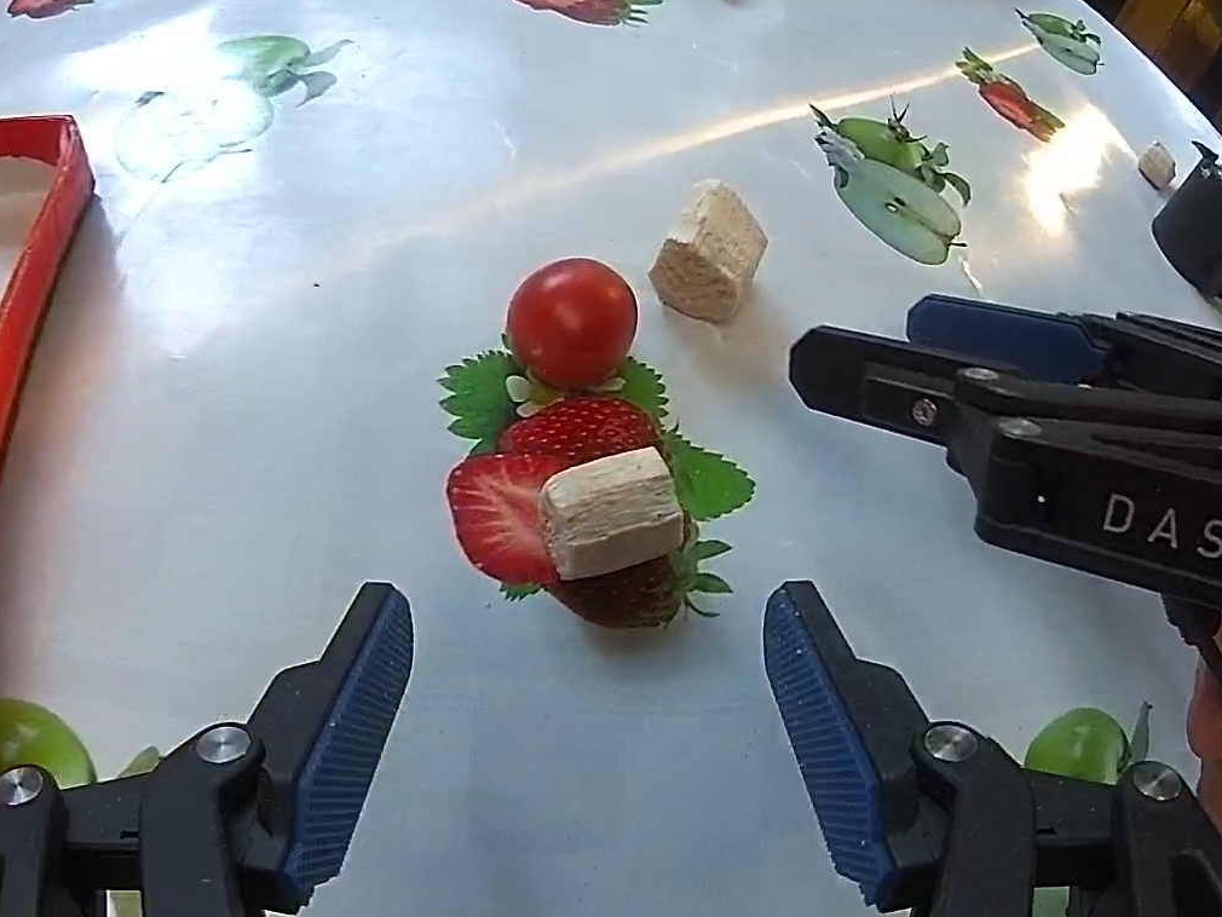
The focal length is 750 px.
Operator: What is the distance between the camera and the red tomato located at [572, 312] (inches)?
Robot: 6.9 inches.
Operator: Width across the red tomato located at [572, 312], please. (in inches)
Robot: 1.2 inches.
